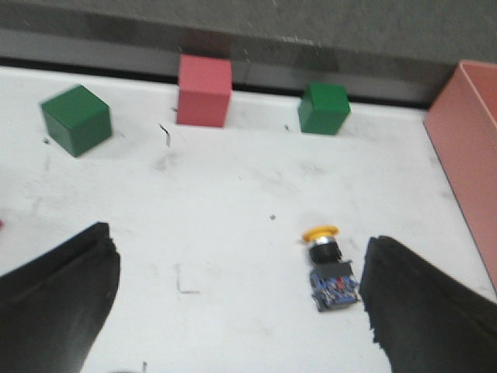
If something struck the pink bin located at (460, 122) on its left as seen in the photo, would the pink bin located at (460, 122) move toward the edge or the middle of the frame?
the edge
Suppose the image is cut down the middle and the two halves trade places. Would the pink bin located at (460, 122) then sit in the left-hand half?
yes
